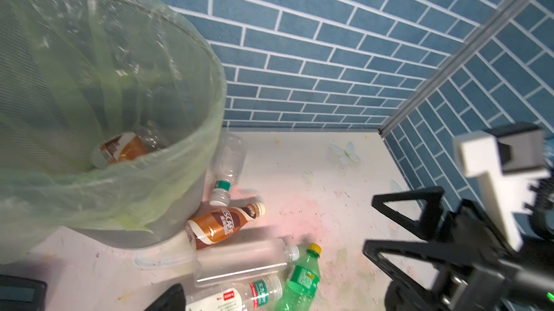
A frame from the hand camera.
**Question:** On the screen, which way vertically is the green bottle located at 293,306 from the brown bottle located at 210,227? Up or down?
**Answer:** down

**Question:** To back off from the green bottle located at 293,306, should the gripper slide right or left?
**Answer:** left

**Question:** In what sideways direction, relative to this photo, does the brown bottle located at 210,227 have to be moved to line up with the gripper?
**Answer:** right

